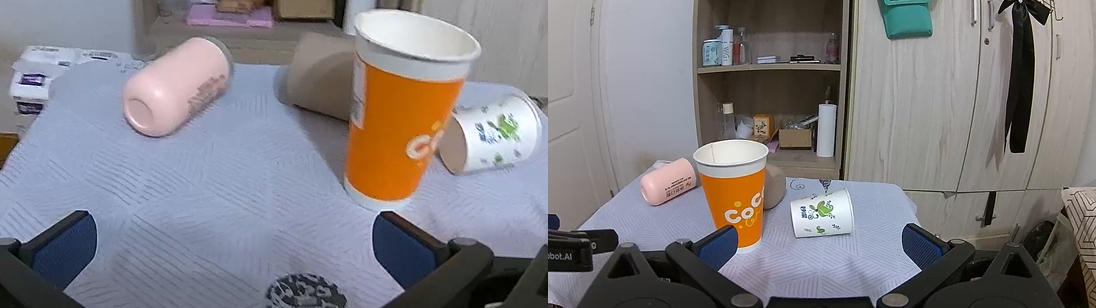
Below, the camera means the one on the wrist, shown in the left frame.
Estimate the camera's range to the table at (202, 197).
I'd estimate 0.325 m.
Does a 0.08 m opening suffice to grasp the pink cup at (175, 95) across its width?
yep
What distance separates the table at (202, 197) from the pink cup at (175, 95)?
Just about 0.095 m.
